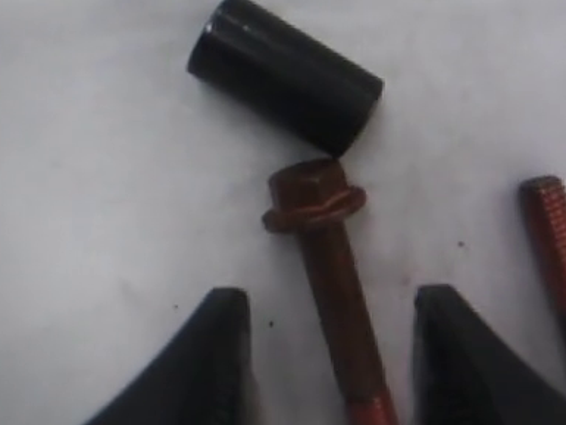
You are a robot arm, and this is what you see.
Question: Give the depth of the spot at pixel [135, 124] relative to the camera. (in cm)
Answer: 14.3 centimetres

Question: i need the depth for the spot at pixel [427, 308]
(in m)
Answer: 0.107 metres

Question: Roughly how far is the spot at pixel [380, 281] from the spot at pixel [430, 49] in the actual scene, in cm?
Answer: 4.9 centimetres

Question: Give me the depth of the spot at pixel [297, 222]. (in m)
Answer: 0.134 metres

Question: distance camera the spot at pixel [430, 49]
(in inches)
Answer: 5.5 inches

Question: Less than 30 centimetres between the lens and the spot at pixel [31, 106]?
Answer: Yes

